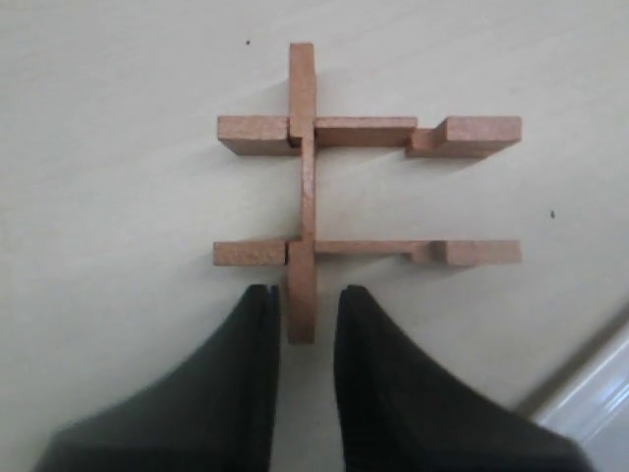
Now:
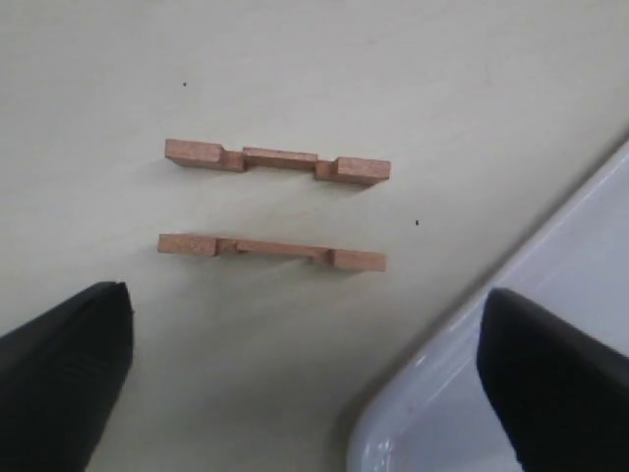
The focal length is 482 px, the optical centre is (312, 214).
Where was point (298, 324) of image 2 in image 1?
hidden
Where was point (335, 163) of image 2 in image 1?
[440, 128]
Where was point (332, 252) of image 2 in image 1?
[440, 244]
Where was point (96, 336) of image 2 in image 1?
on the gripper
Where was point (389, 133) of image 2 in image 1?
[506, 87]
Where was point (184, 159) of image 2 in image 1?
[242, 140]
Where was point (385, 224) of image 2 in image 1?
[508, 209]
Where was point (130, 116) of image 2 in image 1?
[175, 92]
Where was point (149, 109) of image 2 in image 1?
[198, 82]
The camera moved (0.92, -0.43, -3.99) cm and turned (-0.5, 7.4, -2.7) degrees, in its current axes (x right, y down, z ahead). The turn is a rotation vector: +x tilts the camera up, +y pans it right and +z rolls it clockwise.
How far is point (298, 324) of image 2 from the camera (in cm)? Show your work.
Same point in image 1: hidden, so can't triangulate
Depth by eye ≈ 17.7 cm
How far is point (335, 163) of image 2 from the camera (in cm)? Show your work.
Same point in image 1: (440, 128)
Lens distortion: small
Corrected for the turn = (440, 128) rotated by (0.5, -7.4, 2.7) degrees = (379, 130)
Shift in x = 379 - 335 = 44 px
Pixels from centre = 379 - 312 = 67 px
Depth = (focal length * move right - pixels from centre * move ahead) / shift = (482 * 0.92 - 67 * (-3.99)) / 44 = (443.44 - (-267.33)) / 44 = 710.77 / 44 = 16.2 cm
